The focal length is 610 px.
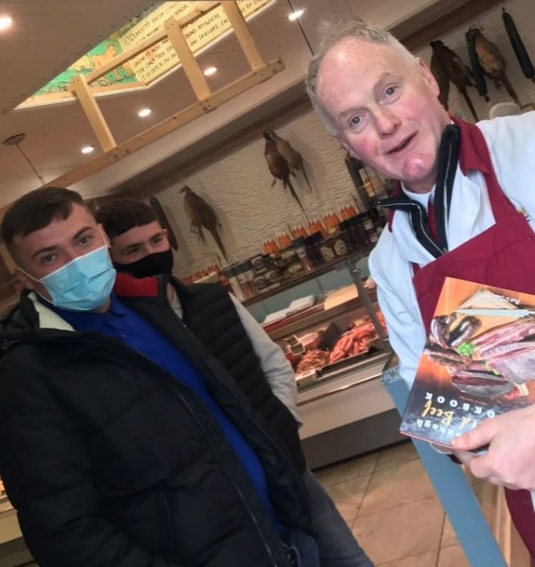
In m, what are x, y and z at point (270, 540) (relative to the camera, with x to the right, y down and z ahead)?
(0.01, 0.71, 1.67)

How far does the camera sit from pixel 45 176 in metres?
6.47

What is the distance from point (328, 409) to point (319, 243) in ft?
4.22

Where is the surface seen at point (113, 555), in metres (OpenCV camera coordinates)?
(-0.38, 0.68, 1.51)

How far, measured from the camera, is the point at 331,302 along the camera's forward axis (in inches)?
180

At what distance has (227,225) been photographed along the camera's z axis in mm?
7148

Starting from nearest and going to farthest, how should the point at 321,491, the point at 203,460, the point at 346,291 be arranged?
the point at 203,460, the point at 321,491, the point at 346,291

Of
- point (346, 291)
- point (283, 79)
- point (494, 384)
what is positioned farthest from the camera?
point (283, 79)

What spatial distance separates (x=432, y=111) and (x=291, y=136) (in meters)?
5.58

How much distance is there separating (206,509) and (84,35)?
3.27 meters

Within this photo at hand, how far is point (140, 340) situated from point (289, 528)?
0.77 metres

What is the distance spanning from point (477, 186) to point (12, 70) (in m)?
3.61

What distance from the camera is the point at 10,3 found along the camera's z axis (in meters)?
3.24

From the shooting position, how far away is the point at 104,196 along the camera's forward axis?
743cm

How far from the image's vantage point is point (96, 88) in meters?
4.96

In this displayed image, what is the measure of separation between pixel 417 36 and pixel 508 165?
5.42 meters

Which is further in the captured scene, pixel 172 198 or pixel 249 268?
pixel 172 198

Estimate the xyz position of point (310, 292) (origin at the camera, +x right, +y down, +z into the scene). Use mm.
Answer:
(351, 77, 4938)

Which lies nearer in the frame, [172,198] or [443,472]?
[443,472]

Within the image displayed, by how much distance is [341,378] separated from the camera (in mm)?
4391

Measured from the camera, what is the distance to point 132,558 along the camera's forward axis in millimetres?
1523

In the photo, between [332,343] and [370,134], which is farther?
[332,343]

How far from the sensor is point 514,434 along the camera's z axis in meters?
0.91
